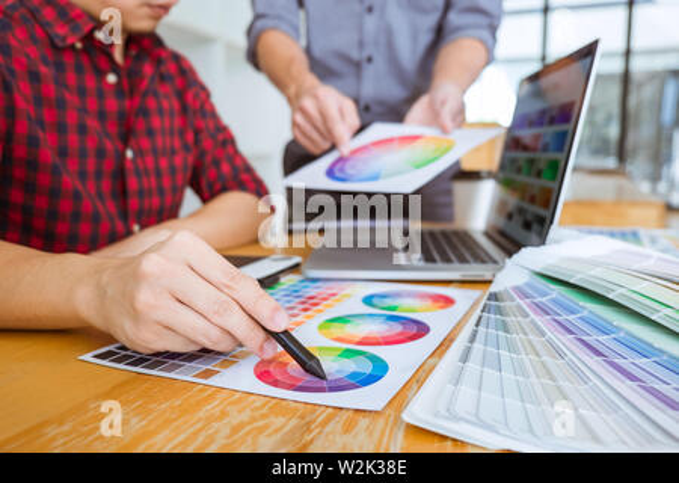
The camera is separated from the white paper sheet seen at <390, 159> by 79.1 centimeters.
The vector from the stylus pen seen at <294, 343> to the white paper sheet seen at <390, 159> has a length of 34.5 centimeters.
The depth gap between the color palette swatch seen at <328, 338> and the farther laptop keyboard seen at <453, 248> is 26.8 centimeters.
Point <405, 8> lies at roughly 106.3 centimeters from the camera.
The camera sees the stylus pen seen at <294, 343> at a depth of 49.9 centimeters.
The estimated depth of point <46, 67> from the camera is 85.8 centimeters.
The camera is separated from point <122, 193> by 94.4 centimeters.
